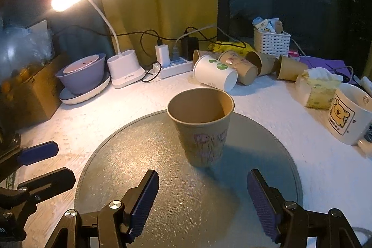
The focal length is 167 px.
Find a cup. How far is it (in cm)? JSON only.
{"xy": [202, 126], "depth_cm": 15.7}
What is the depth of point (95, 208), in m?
0.163
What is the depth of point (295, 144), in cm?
23.6
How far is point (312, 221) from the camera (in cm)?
6.2
